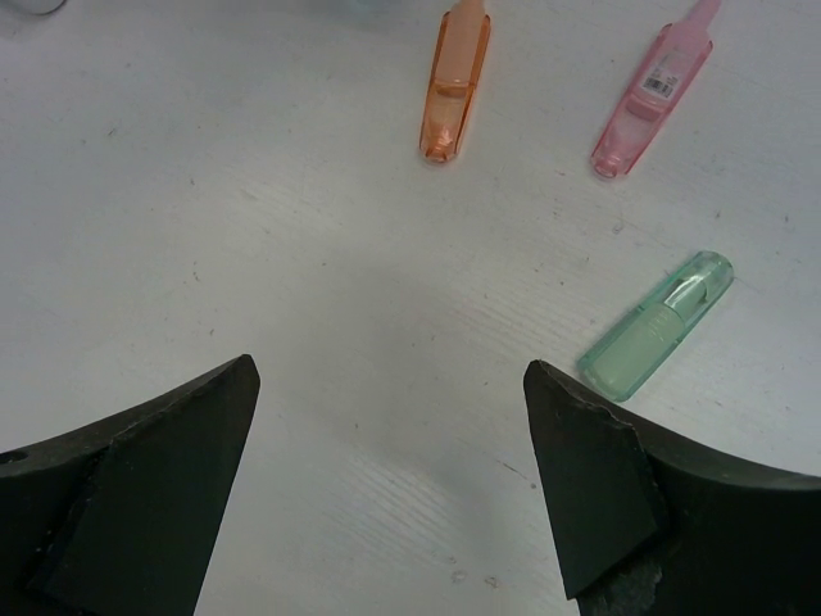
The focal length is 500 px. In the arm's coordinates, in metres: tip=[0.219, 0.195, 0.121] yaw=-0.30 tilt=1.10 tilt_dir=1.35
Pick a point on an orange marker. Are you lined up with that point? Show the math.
Orange marker: pixel (466, 26)
Where the gripper would land if lowered straight down: (432, 390)
Offset right in the image ≈ 0.022 m
Offset up in the image ≈ 0.191 m
Image right, in the arm's axes = (cos(yaw), sin(yaw)) = (cos(-0.30), sin(-0.30)) = (0.955, -0.296)
Image up, in the arm's axes = (-sin(yaw), cos(yaw)) = (0.296, 0.955)
Move = offset right × image right + offset up × image up = 0.022 × (0.955, -0.296) + 0.191 × (0.296, 0.955) = (0.078, 0.176) m
Target = tip + move = (0.219, 0.195) + (0.078, 0.176) = (0.297, 0.371) m
Length of the move = √(0.078² + 0.176²) = 0.193 m
Lined up (within 0.02 m)? 0.193 ≥ 0.02, so no
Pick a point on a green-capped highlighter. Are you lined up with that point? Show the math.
Green-capped highlighter: pixel (622, 359)
Where the gripper would land if lowered straight down: (432, 390)
Offset right in the image ≈ 0.089 m
Offset up in the image ≈ 0.013 m
Image right, in the arm's axes = (cos(yaw), sin(yaw)) = (cos(-0.30), sin(-0.30)) = (0.955, -0.296)
Image up, in the arm's axes = (-sin(yaw), cos(yaw)) = (0.296, 0.955)
Move = offset right × image right + offset up × image up = 0.089 × (0.955, -0.296) + 0.013 × (0.296, 0.955) = (0.089, -0.014) m
Target = tip + move = (0.219, 0.195) + (0.089, -0.014) = (0.308, 0.181) m
Length of the move = √(0.089² + (-0.014)²) = 0.090 m
Lined up (within 0.02 m)? 0.090 ≥ 0.02, so no
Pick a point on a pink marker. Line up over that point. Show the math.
Pink marker: pixel (683, 45)
Where the gripper would land if lowered straight down: (432, 390)
Offset right in the image ≈ 0.128 m
Offset up in the image ≈ 0.168 m
Image right, in the arm's axes = (cos(yaw), sin(yaw)) = (cos(-0.30), sin(-0.30)) = (0.955, -0.296)
Image up, in the arm's axes = (-sin(yaw), cos(yaw)) = (0.296, 0.955)
Move = offset right × image right + offset up × image up = 0.128 × (0.955, -0.296) + 0.168 × (0.296, 0.955) = (0.172, 0.123) m
Target = tip + move = (0.219, 0.195) + (0.172, 0.123) = (0.391, 0.318) m
Length of the move = √(0.172² + 0.123²) = 0.211 m
Already lined up (within 0.02 m)? 0.211 ≥ 0.02, so no
